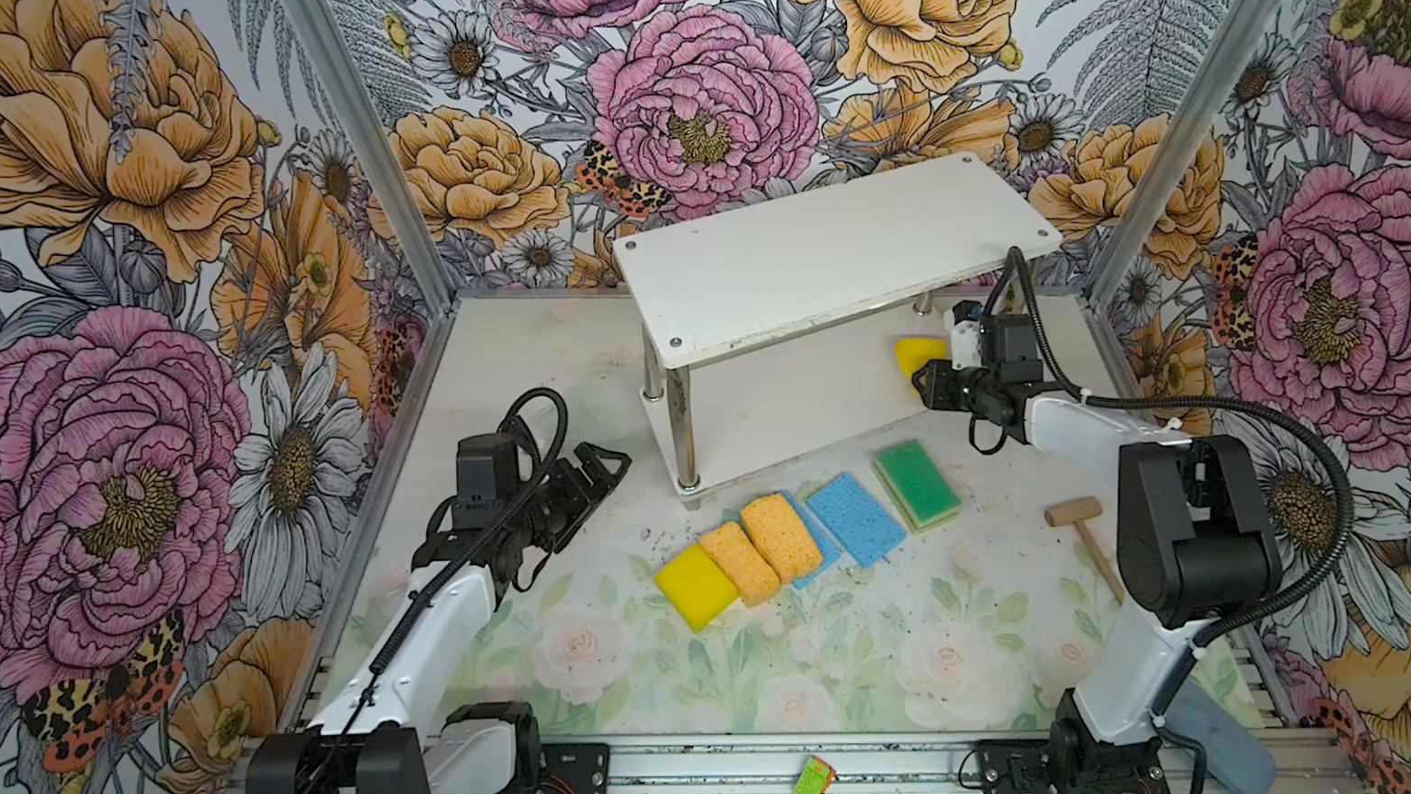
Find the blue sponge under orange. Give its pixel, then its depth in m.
(827, 543), 0.922 m
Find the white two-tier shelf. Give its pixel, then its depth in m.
(774, 334), 0.726 m
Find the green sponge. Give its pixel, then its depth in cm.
(928, 501), 93.6 cm
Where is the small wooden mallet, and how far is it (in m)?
(1066, 512), 0.953 m
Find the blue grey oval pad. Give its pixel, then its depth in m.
(1236, 756), 0.746 m
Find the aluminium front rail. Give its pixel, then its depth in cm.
(1263, 773), 74.3 cm
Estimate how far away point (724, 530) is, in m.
0.92
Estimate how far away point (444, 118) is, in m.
1.03
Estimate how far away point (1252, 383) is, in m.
0.92
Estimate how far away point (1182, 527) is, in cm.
51.4
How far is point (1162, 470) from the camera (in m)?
0.52
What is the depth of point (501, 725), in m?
0.64
